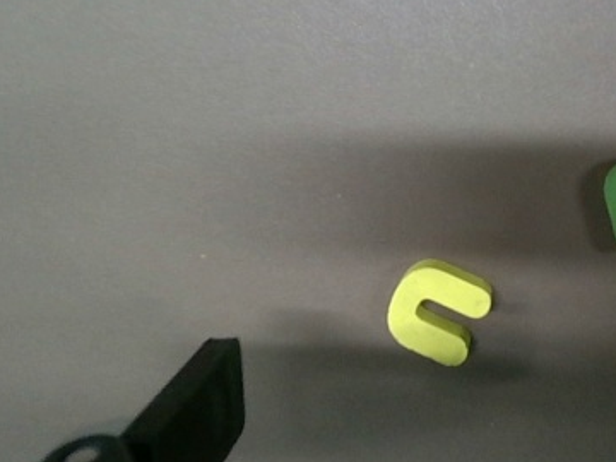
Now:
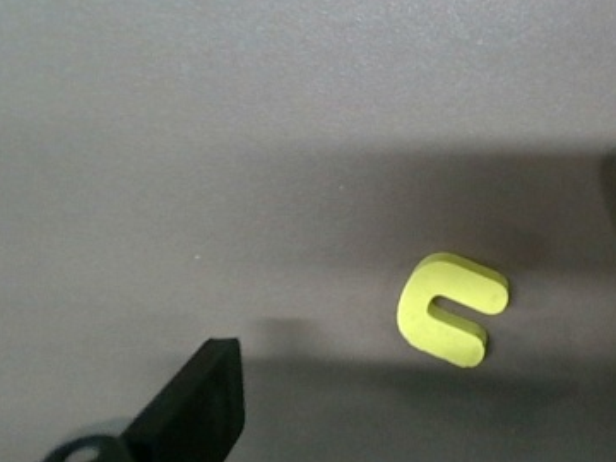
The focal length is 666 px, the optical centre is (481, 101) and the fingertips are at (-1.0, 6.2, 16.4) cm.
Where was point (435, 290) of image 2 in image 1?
[423, 294]
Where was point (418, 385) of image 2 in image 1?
[406, 380]
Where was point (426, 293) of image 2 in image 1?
[415, 296]
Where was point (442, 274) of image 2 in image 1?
[430, 279]
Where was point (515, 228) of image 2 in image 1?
[499, 237]
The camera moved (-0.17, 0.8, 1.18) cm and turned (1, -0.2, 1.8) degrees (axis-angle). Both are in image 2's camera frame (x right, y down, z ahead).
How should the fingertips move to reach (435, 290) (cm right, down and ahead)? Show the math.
Same point in image 1: (423, 294)
Lens distortion: small
Without the rotation = (423, 294) rotated by (-1, 0.2, -1.8) degrees = (431, 308)
Shift in y = 308 − 290 = 18 px
Pixels from centre = 308 − 101 = 207 px
Depth = (focal length × move down − pixels from centre × move ahead) / shift = (666 × 0.8 − 207 × 1.18) / 18 = (532.8 − 244.26) / 18 = 288.54 / 18 = 16.0 cm
Right of the camera = (x − centre x) × depth / focal length = (435 − 481) × 16.0 / 666 = -1.1 cm
Down from the camera = (y − centre y) × depth / focal length = (290 − 101) × 16.0 / 666 = 4.5 cm
From the fingertips = (right, down, depth) − fingertips = (-1.1, 4.5, 16.0) − (-1.0, 6.2, 16.4) = (-0.1, -1.7, -0.4) cm
If I closed now, would that point be between the fingertips? maybe
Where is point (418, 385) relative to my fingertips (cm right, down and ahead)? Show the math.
Same point in image 1: (406, 380)
Lens distortion: small
Without the rotation = (406, 380) rotated by (-1, 0.2, -1.8) degrees = (417, 396)
Shift in y = 396 − 385 = 11 px
Pixels from centre = 396 − 101 = 295 px
Depth = (focal length × move down − pixels from centre × move ahead) / shift = (666 × 0.8 − 295 × 1.18) / 11 = (532.8 − 348.1) / 11 = 184.7 / 11 = 16.8 cm
Right of the camera = (x − centre x) × depth / focal length = (418 − 481) × 16.8 / 666 = -1.6 cm
Down from the camera = (y − centre y) × depth / focal length = (385 − 101) × 16.8 / 666 = 7.2 cm
From the fingertips = (right, down, depth) − fingertips = (-1.6, 7.2, 16.8) − (-1.0, 6.2, 16.4) = (-0.6, 1.0, 0.4) cm
If I closed now, would that point be between the fingertips? maybe
